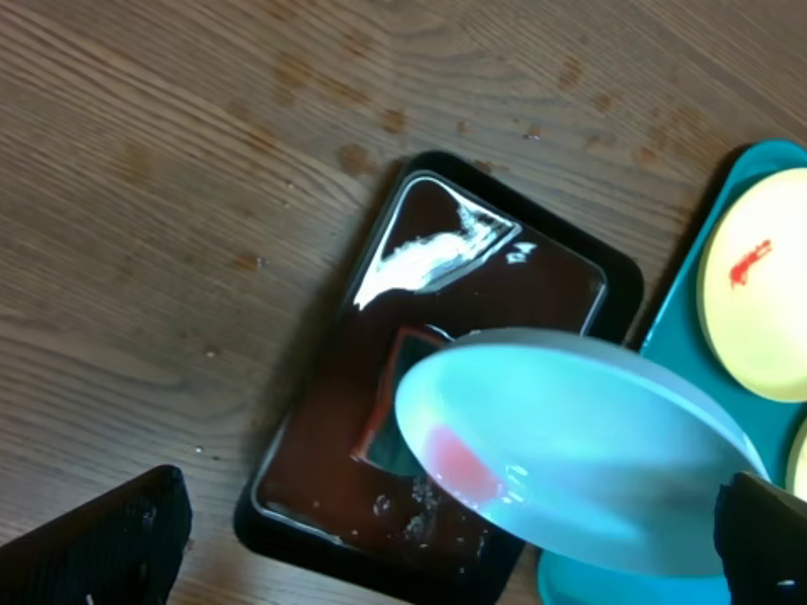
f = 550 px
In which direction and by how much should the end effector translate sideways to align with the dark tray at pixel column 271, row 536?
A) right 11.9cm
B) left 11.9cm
B
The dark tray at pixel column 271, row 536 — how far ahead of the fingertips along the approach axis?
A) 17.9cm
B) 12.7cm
A
